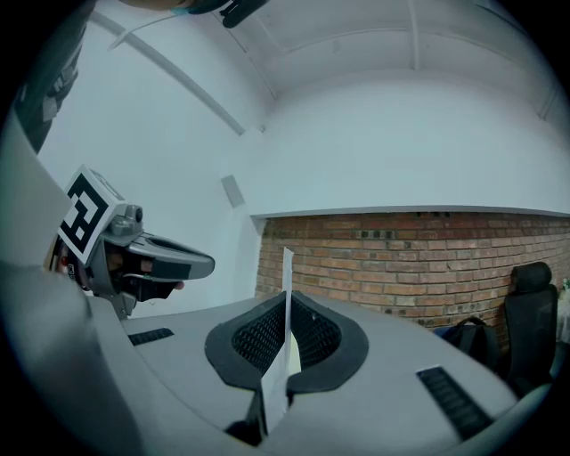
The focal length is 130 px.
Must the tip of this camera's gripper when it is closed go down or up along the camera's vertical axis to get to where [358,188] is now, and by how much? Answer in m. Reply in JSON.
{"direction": "up", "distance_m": 0.256}

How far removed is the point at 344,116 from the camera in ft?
2.60

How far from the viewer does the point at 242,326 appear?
63 mm

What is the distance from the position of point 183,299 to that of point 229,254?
41.6 centimetres

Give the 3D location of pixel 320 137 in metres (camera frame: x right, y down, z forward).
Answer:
(0.213, -0.637, 0.837)

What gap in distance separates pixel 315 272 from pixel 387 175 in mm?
665

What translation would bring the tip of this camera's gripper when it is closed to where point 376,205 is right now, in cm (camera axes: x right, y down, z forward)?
(42.0, -16.1, 47.1)

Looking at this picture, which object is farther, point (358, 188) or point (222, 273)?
point (222, 273)

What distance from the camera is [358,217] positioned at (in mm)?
741

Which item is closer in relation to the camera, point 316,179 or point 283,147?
point 316,179

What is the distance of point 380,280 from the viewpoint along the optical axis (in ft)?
1.96

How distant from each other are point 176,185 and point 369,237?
3.756 feet

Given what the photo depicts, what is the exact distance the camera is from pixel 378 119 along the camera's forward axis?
66.0 centimetres

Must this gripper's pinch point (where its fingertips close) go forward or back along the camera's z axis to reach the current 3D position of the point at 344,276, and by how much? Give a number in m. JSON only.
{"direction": "forward", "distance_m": 0.589}

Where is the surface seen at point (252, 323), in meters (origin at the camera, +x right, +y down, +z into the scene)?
(-0.022, 0.057, 0.069)

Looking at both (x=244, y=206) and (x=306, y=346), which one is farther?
(x=244, y=206)

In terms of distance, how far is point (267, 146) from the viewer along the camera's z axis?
107.6cm

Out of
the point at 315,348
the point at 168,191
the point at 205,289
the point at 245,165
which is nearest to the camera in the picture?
the point at 315,348

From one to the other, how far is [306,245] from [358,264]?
0.33 metres

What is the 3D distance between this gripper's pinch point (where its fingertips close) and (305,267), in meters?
0.74

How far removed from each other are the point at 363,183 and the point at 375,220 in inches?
8.84

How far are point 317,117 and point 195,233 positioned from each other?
125.6 centimetres

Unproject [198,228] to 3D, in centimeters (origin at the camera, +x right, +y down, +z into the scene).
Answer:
(-58.0, 0.4, 75.7)

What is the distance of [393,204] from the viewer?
21.23 inches

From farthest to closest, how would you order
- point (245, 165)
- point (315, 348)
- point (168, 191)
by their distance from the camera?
point (245, 165) > point (168, 191) > point (315, 348)

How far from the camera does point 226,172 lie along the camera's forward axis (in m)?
0.88

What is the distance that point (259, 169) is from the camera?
1.03 metres
